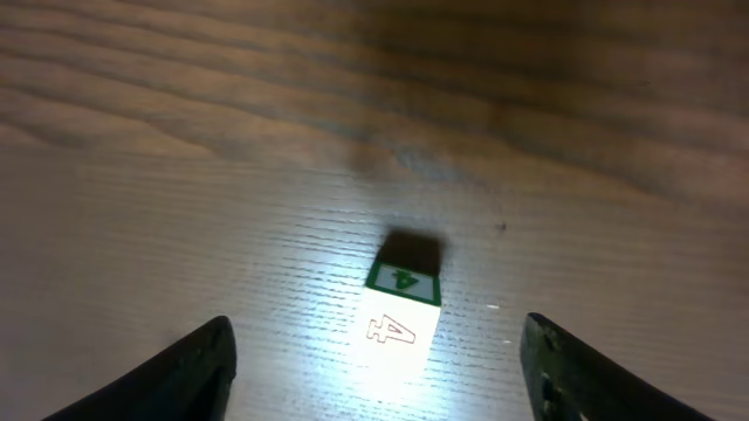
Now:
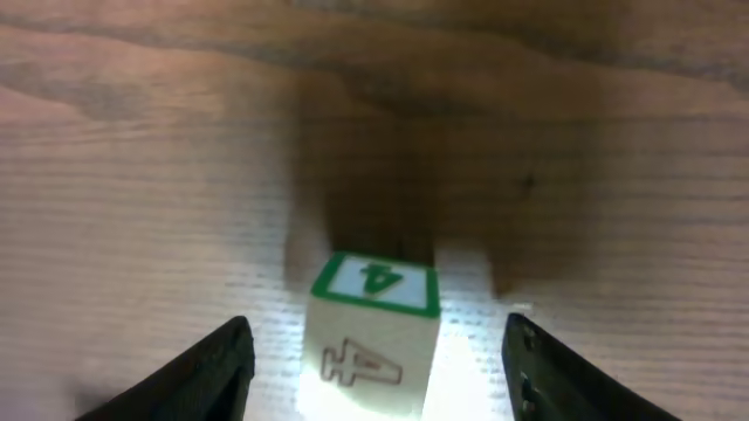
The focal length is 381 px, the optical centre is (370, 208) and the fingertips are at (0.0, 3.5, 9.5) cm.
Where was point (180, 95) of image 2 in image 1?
[283, 150]
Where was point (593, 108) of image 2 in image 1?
[547, 186]
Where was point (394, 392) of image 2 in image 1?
[410, 348]
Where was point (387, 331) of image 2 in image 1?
[409, 312]
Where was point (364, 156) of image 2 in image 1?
[399, 201]
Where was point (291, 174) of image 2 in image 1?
[349, 208]
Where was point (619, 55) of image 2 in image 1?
[563, 157]
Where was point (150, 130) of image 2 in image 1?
[258, 170]
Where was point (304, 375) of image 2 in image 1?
[356, 335]
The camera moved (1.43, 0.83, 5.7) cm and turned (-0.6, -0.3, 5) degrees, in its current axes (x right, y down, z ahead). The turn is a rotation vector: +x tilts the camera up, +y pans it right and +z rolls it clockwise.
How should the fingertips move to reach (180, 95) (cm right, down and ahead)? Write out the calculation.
Match in image 1: (283, 150)
Lens distortion: small
With the camera's turn undone = (283, 150) rotated by (0.6, 0.3, -5) degrees = (280, 154)
Parallax in x = 280 - 180 = 100 px
Pixels from centre = 280 - 370 = -90 px
Depth = (focal length * move right - pixels from centre * move ahead) / parallax = (381 * 1.43 - (-90) * 5.7) / 100 = (544.83 - (-513)) / 100 = 1057.83 / 100 = 10.6 cm
Right of the camera = (x - centre x) * depth / focal length = (180 - 370) * 10.6 / 381 = -5.3 cm
Down from the camera = (y - centre y) * depth / focal length = (95 - 208) * 10.6 / 381 = -3.1 cm
Offset = (right, down, depth) - fingertips = (-5.3, -3.1, 10.6) - (0.0, 3.5, 9.5) = (-5.3, -6.6, 1.1) cm
Between the fingers? no
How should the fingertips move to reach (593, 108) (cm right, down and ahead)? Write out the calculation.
Match in image 1: (547, 186)
Lens distortion: small
With the camera's turn undone = (547, 186) rotated by (0.6, 0.3, -5) degrees = (547, 166)
Parallax in y = 166 - 108 = 58 px
Pixels from centre = 166 - 208 = -42 px
Depth = (focal length * move down - pixels from centre * move ahead) / parallax = (381 * 0.83 - (-42) * 5.7) / 58 = (316.23 - (-239.4)) / 58 = 555.63 / 58 = 9.6 cm
Right of the camera = (x - centre x) * depth / focal length = (593 - 370) * 9.6 / 381 = 5.6 cm
Down from the camera = (y - centre y) * depth / focal length = (108 - 208) * 9.6 / 381 = -2.5 cm
Offset = (right, down, depth) - fingertips = (5.6, -2.5, 9.6) - (0.0, 3.5, 9.5) = (5.6, -6.0, 0.1) cm
Between the fingers? no
